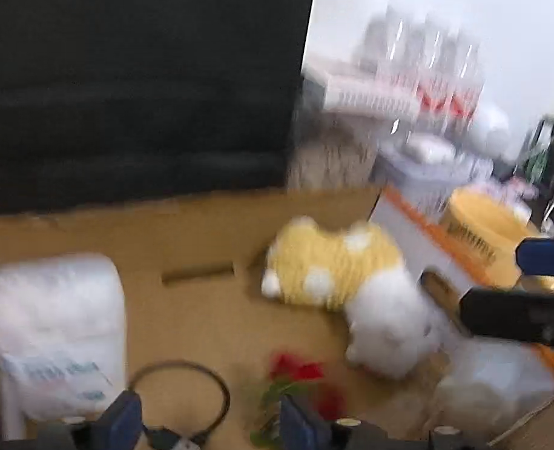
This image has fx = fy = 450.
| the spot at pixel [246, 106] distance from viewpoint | 37 centimeters. |
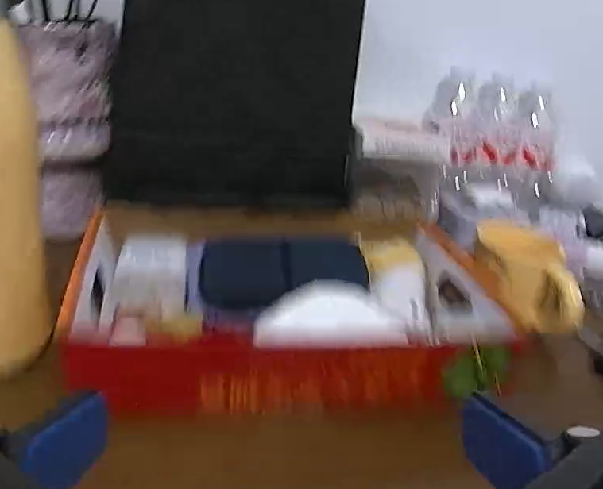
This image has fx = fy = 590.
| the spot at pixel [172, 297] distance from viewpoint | 48 centimeters. |
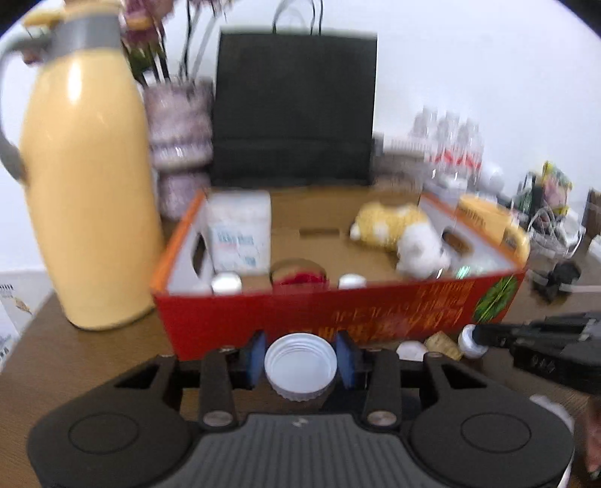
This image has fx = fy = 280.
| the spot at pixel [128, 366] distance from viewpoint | 19 centimeters. |
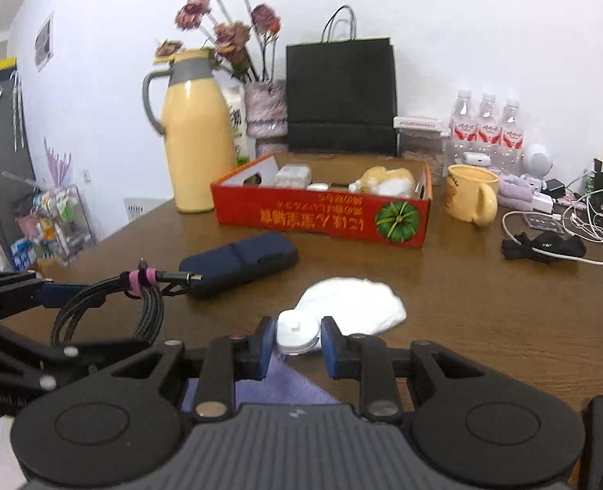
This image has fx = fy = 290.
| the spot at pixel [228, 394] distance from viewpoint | 6 centimeters. |
